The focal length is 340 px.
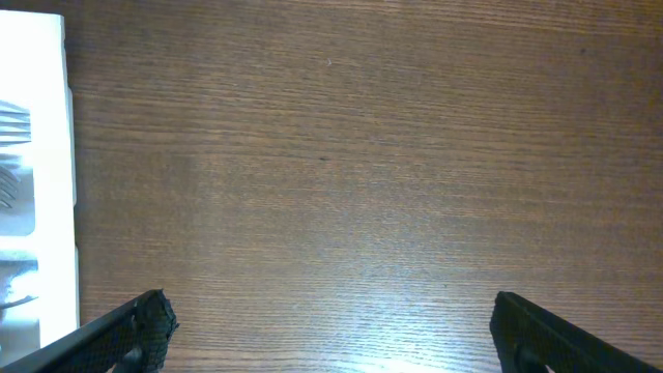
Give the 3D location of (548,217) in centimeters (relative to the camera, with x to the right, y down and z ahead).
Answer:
(17.0, 2.5, 25.8)

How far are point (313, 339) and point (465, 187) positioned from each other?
160 mm

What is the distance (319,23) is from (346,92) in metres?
0.050

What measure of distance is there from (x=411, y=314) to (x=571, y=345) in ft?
0.662

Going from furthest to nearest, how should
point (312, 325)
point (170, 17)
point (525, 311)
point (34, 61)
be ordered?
1. point (312, 325)
2. point (170, 17)
3. point (34, 61)
4. point (525, 311)

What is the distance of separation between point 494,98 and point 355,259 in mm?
156

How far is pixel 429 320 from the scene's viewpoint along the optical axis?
256mm

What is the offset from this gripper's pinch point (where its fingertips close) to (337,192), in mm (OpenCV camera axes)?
(6, -30, 146)

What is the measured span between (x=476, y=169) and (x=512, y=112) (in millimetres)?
50

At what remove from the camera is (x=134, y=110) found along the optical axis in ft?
0.729

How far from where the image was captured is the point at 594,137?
25.7cm

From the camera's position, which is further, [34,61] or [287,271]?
[287,271]

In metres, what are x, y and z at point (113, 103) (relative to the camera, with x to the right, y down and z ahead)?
(-0.142, -0.054, 0.221)

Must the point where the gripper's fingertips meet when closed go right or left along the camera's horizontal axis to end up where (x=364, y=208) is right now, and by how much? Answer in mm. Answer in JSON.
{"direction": "right", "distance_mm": 26}

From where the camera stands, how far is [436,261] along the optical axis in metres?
0.252

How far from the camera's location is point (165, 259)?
0.233 metres

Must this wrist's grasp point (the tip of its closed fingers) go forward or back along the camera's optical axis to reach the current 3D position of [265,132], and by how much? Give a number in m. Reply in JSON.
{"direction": "forward", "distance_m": 0.137}

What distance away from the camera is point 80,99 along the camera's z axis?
218 mm

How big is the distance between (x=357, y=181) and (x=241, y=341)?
143mm

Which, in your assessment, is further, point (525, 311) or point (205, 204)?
point (205, 204)

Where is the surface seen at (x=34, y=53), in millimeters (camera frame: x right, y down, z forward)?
(-150, -67, 170)

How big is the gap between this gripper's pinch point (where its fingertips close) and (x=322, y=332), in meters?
0.170

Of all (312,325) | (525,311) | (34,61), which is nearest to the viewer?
(525,311)

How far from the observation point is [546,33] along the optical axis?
0.807ft

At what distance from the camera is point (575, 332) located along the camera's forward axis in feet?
0.223

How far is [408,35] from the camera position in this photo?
23.6 cm
